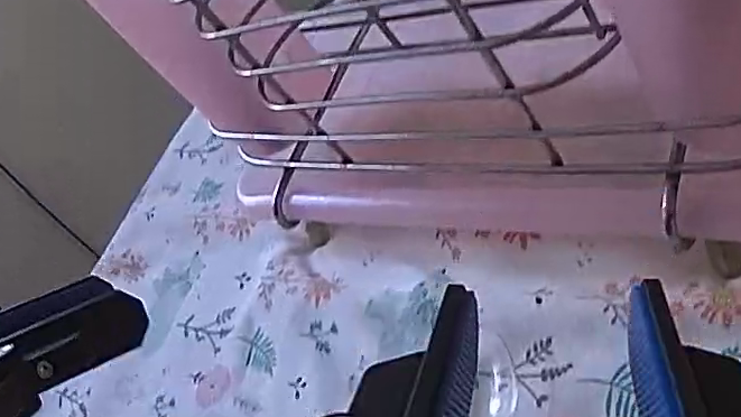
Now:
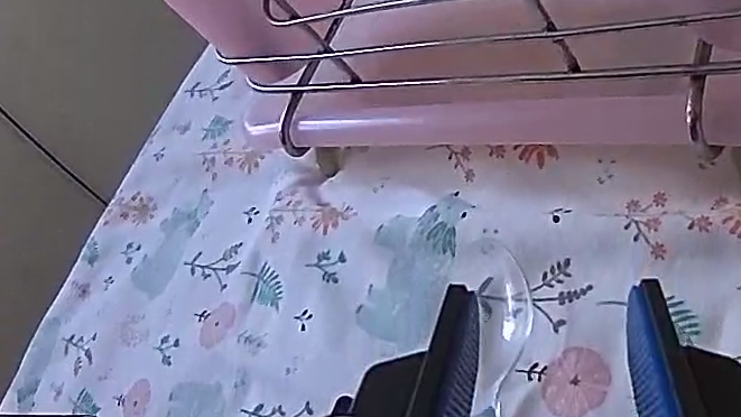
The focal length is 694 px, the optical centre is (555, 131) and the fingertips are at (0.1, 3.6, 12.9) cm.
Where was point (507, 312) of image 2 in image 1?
[493, 388]
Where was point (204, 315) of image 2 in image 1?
[199, 377]
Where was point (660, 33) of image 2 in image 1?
[640, 137]
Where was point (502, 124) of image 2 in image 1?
[489, 211]
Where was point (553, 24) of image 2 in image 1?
[538, 124]
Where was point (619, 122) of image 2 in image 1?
[599, 213]
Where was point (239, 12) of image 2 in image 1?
[236, 94]
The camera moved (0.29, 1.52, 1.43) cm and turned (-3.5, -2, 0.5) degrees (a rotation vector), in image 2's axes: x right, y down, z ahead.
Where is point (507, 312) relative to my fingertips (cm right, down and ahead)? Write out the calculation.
In image 1: (493, 388)
Lens distortion: too large to triangulate
Depth by eye ≈ 21.0 cm
Right of the camera = (x - centre x) × depth / focal length = (507 - 555) × 21.0 / 694 = -1.5 cm
Down from the camera = (y - centre y) × depth / focal length = (312 - 131) × 21.0 / 694 = 5.5 cm
From the fingertips = (right, down, depth) - fingertips = (-1.5, 5.5, 21.0) - (0.1, 3.6, 12.9) = (-1.6, 1.9, 8.1) cm
Between the fingers? no
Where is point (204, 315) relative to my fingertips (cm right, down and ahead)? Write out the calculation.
In image 1: (199, 377)
Lens distortion: too large to triangulate
Depth by eye ≈ 26.6 cm
Right of the camera ≈ -15.3 cm
Down from the camera ≈ 8.0 cm
From the fingertips = (right, down, depth) - fingertips = (-15.3, 8.0, 26.6) - (0.1, 3.6, 12.9) = (-15.4, 4.4, 13.7) cm
Between the fingers? no
